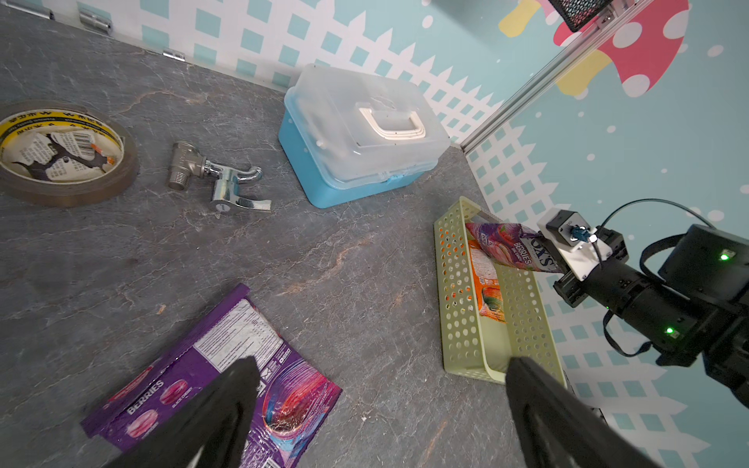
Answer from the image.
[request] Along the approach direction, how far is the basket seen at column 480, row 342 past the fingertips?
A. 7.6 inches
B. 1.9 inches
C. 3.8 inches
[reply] A. 7.6 inches
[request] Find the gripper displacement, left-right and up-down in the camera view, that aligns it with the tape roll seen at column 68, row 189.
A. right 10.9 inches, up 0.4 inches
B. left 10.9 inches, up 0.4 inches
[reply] B. left 10.9 inches, up 0.4 inches
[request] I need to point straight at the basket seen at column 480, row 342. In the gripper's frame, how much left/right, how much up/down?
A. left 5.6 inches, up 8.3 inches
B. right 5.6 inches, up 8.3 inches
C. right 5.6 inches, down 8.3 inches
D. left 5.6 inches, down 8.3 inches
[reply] C. right 5.6 inches, down 8.3 inches
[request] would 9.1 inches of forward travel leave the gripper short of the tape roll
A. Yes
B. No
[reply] B. No
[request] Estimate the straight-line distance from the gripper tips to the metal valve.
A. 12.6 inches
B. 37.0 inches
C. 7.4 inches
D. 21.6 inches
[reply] A. 12.6 inches
